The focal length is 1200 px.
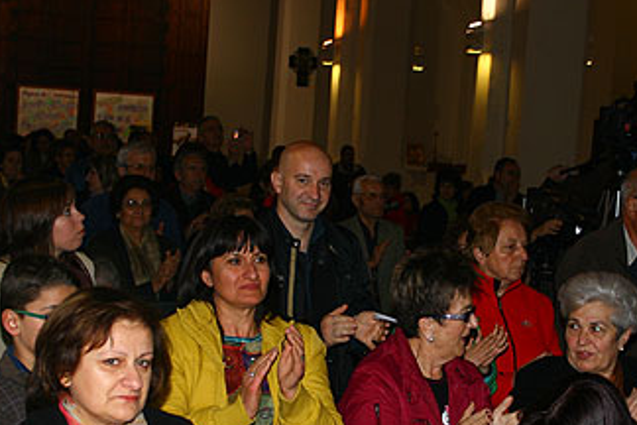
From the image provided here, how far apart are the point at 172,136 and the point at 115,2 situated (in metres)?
3.02

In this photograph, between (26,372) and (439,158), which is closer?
(26,372)

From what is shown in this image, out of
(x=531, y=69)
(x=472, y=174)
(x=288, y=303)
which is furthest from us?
(x=472, y=174)

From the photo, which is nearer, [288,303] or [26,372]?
[26,372]

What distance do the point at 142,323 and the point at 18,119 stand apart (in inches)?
917

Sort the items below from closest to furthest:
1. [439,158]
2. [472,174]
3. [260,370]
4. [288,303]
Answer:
[260,370] → [288,303] → [472,174] → [439,158]

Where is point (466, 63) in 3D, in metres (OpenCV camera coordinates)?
(3.27, -3.26, 26.39)

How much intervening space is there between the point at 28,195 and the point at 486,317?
2085mm

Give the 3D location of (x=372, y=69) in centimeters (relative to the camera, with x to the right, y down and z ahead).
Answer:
(79, -207, 1756)

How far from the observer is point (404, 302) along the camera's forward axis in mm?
4194

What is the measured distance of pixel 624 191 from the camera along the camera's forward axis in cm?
582

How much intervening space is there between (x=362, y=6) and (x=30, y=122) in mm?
10017

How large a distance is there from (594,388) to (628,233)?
285 cm

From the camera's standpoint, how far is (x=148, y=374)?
2.90m

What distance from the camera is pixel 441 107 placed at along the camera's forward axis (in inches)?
1046

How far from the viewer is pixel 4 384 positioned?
3.79 metres

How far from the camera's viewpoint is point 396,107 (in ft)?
57.9

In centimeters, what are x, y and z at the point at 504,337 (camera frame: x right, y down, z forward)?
(74, 50, 474)

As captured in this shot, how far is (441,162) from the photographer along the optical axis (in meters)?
25.5

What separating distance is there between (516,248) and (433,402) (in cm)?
166

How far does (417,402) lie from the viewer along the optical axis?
13.1ft

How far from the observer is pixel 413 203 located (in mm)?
15373

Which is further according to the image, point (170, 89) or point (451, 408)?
point (170, 89)
